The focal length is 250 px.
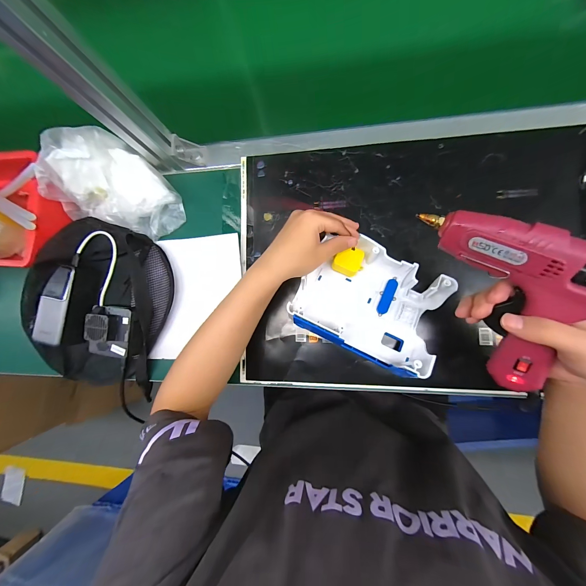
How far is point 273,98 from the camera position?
101.4 centimetres

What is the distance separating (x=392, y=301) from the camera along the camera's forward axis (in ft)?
1.15

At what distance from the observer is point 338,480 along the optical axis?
252 millimetres

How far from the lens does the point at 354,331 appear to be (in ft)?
1.16

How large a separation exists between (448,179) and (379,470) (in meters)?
0.38

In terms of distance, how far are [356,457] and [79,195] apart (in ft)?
1.77

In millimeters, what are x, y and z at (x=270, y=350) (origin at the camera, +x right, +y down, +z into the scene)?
(-36, 89, 395)

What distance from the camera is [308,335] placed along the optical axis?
38.5cm

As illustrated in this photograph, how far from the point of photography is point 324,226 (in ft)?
1.00

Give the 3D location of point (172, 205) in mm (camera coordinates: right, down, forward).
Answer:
(-199, -145, 422)

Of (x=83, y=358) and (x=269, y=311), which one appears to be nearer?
(x=269, y=311)

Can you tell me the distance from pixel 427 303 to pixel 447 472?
7.66 inches

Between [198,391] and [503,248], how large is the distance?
1.174ft

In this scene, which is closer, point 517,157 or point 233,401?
point 517,157

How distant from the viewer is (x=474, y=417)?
2.545 feet

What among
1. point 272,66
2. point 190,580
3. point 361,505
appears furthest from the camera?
point 272,66

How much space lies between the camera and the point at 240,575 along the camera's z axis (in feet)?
0.58

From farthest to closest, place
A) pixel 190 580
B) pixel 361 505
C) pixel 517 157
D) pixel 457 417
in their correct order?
pixel 457 417
pixel 517 157
pixel 361 505
pixel 190 580

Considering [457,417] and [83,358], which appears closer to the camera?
[83,358]

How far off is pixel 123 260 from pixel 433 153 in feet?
1.63

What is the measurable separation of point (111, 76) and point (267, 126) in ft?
2.94

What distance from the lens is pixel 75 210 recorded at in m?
0.42

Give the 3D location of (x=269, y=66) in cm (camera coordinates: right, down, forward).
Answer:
(-8.8, -83.9, 94.0)
